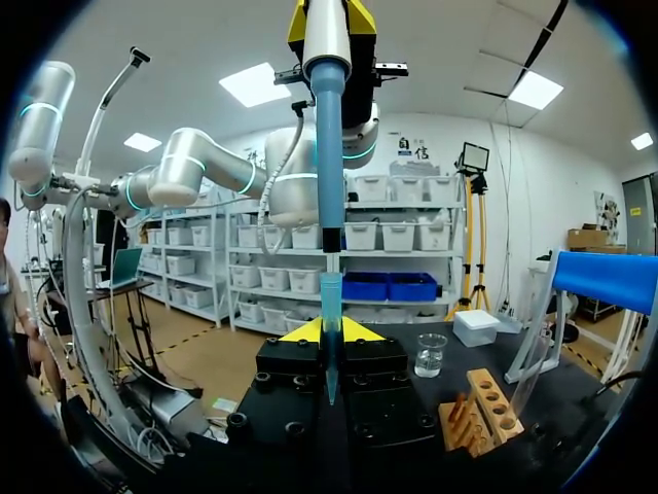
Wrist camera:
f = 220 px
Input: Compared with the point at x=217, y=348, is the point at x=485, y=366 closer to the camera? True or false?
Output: true
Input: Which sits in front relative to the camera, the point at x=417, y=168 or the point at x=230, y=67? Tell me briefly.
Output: The point at x=230, y=67, by the look of it.
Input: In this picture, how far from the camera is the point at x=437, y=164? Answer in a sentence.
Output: It's about 2.2 m away.
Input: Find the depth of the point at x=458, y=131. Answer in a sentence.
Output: The depth is 2.1 m.
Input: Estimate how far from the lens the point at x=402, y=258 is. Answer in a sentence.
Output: It's 2.3 m away.
